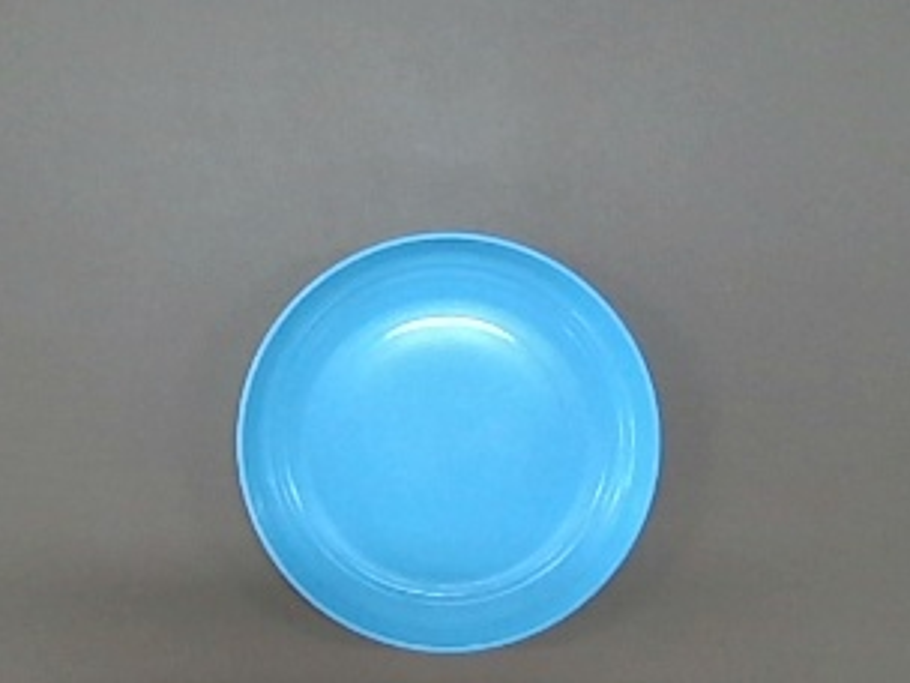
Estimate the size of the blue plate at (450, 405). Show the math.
True size ≈ 19.6 cm
Opposite edges: (300, 590), (596, 294)
Apparent size = √((596 − 300)² + (590 − 294)²) = 419 px
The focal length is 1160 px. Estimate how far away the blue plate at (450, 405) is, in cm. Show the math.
Distance from the camera = focal length × true size / apparent size = 1160 × 19.6 / 419 = 54.3 cm
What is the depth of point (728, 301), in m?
0.561
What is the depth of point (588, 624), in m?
0.574
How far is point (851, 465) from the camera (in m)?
0.567
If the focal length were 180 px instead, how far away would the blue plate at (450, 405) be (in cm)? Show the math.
Distance from the camera = focal length × true size / apparent size = 180 × 19.6 / 419 = 8.4 cm
